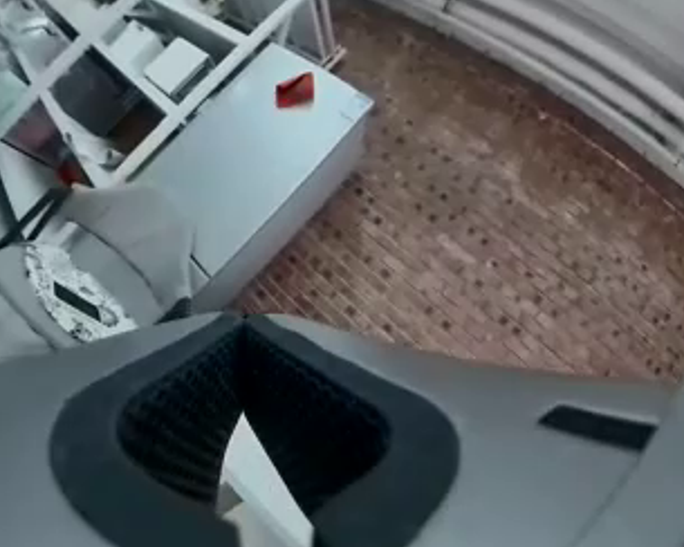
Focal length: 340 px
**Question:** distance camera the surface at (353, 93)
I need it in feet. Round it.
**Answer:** 4

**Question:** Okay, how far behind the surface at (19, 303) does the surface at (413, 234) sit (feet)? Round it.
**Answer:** 4

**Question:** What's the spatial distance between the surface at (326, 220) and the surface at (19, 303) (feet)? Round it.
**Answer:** 5

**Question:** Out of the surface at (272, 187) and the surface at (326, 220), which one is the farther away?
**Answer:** surface at (326, 220)

